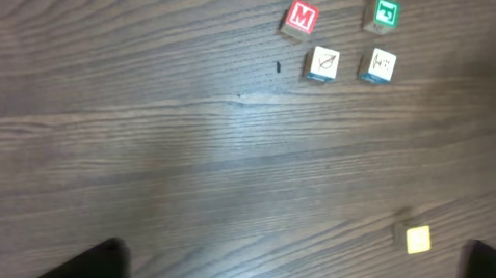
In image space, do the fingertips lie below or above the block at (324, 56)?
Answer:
below
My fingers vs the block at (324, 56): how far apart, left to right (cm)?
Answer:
right: 3.9 centimetres
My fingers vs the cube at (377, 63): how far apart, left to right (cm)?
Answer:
right: 10.2 centimetres
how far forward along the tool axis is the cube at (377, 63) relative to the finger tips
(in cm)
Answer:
31.9 centimetres
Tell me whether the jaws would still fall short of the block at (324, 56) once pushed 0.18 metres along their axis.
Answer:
yes
